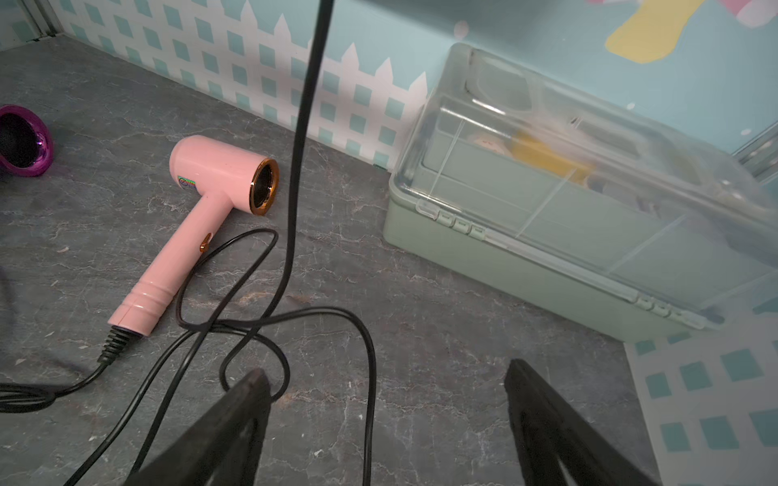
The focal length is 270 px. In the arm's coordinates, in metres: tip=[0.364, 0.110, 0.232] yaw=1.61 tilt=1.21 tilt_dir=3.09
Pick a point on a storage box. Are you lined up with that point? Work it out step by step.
Storage box: at (552, 195)
Spot straight below the gripper: (326, 458)
Error right in the image ~ 0.182 m
Error up in the image ~ 0.190 m
Image right, in the arm's axes = (cos(yaw), sin(yaw)) = (cos(1.61), sin(1.61)) = (-0.039, 0.999)
Image up, in the arm's axes = (-sin(yaw), cos(yaw)) = (-0.999, -0.039)
Move = error right * image right + error up * image up = 0.182 * (-0.039, 0.999) + 0.190 * (-0.999, -0.039) = (-0.197, 0.174) m
New position = tip + move = (0.364, 0.110) + (-0.197, 0.174) = (0.167, 0.284) m
Distance to move = sqrt((-0.197)**2 + 0.174**2) = 0.263 m
Lined up (within 0.02 m)? 0.263 >= 0.02, so no
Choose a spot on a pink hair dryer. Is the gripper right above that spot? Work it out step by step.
Pink hair dryer: at (233, 176)
Spot straight below the gripper: (326, 458)
Error right in the image ~ -0.159 m
Error up in the image ~ 0.249 m
Image right, in the arm's axes = (cos(yaw), sin(yaw)) = (cos(1.61), sin(1.61)) = (-0.039, 0.999)
Image up, in the arm's axes = (-sin(yaw), cos(yaw)) = (-0.999, -0.039)
Move = error right * image right + error up * image up = -0.159 * (-0.039, 0.999) + 0.249 * (-0.999, -0.039) = (-0.243, -0.169) m
New position = tip + move = (0.364, 0.110) + (-0.243, -0.169) = (0.121, -0.059) m
Distance to move = sqrt((-0.243)**2 + (-0.169)**2) = 0.296 m
Lined up (within 0.02 m)? 0.296 >= 0.02, so no
